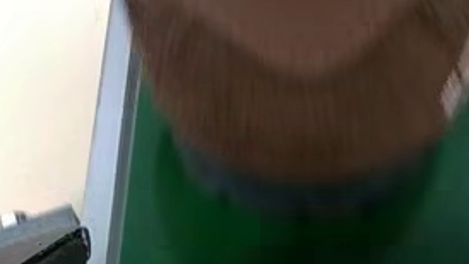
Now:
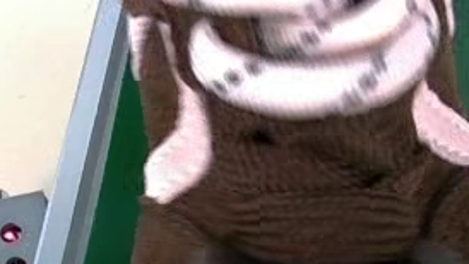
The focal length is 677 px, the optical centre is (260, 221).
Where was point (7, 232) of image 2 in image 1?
hidden
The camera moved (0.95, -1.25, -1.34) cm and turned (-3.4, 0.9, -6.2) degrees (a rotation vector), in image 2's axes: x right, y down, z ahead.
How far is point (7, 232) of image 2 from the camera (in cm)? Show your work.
In image 1: hidden, so can't triangulate
Estimated depth ≈ 20.2 cm
